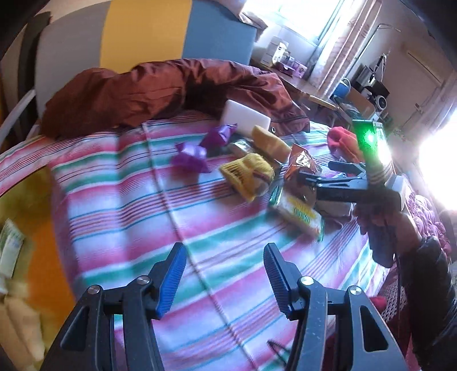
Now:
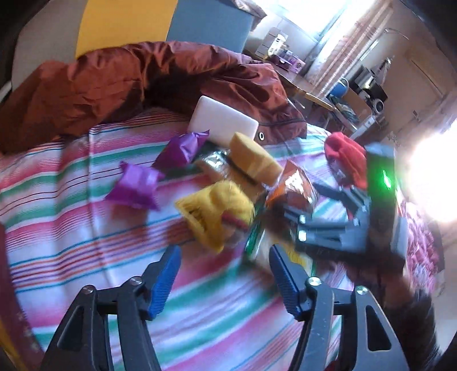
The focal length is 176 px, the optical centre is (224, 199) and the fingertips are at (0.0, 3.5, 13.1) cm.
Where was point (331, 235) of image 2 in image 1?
[339, 183]
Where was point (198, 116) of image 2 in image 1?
[227, 114]
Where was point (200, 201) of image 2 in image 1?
[237, 164]
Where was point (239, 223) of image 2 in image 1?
[264, 177]
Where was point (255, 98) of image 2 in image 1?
[266, 101]
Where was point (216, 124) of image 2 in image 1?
[240, 120]
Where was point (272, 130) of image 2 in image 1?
[281, 125]
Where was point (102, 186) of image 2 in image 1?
[162, 159]
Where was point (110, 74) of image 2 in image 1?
[162, 81]
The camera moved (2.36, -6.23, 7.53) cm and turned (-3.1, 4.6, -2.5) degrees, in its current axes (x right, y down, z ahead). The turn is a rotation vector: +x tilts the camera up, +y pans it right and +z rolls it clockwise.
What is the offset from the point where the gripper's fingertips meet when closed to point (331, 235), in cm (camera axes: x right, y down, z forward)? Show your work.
Same point in image 1: (339, 183)
Lens distortion: too large to triangulate
Depth by eye ≈ 13.9 cm
Right of the camera ≈ 9.9 cm
Down from the camera ≈ 3.3 cm
From the fingertips = (right, down, depth) - fingertips = (9.9, 3.3, 13.9) - (0.0, 3.5, 13.1) = (9.9, -0.2, 0.8) cm
Between the fingers? no
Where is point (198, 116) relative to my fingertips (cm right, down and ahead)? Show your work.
Same point in image 1: (227, 114)
Lens distortion: too large to triangulate
Depth by eye ≈ 21.1 cm
Right of the camera ≈ -3.4 cm
Down from the camera ≈ -10.9 cm
From the fingertips = (right, down, depth) - fingertips = (-3.4, -10.9, 21.1) - (0.0, 3.5, 13.1) = (-3.4, -14.4, 8.0) cm
Between the fingers? no
